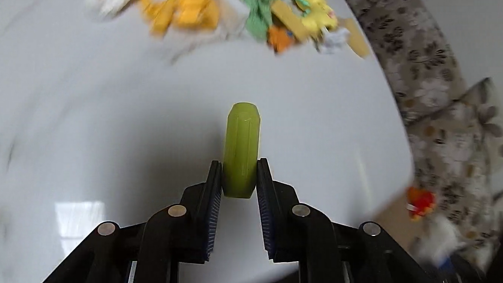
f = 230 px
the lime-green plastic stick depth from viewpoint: 11.9 cm
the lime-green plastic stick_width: 1.8 cm
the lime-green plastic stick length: 5.2 cm
